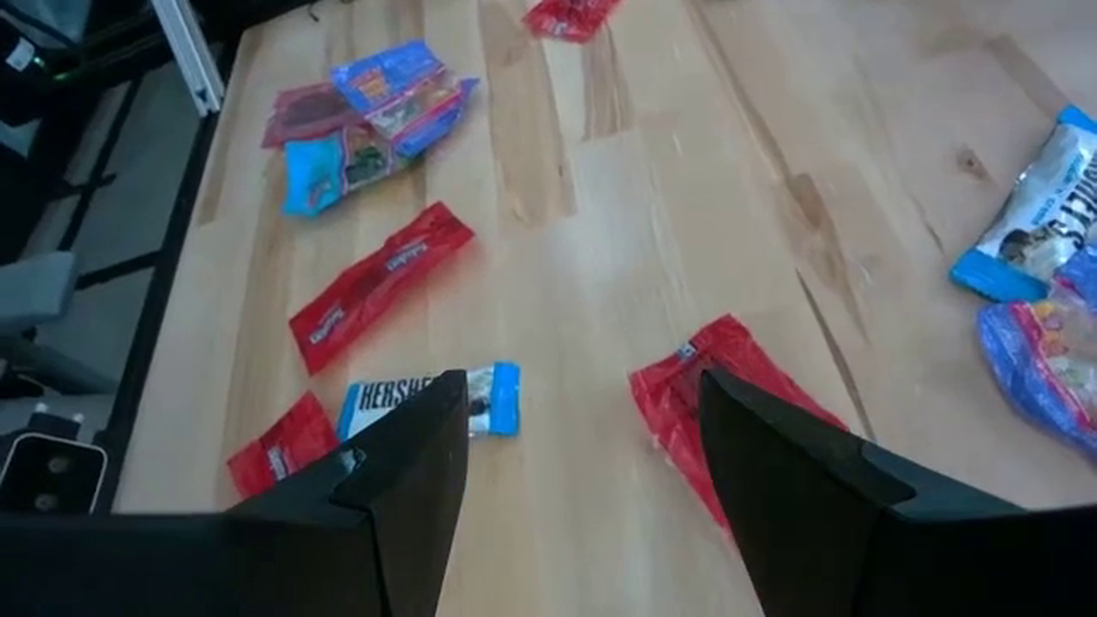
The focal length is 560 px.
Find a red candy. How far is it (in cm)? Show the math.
Location: (371, 283)
Edge pixels: (300, 349), (453, 214)
Size in pixels = sqrt((453 - 300)^2 + (349 - 214)^2) = 204 px
Physical size: about 11.0 cm
Distance from the camera = focal length * physical size / size in pixels = 560 * 11.0 / 204 = 30.2 cm
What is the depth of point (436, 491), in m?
0.078
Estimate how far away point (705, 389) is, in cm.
10.4
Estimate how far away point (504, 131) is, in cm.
33.9
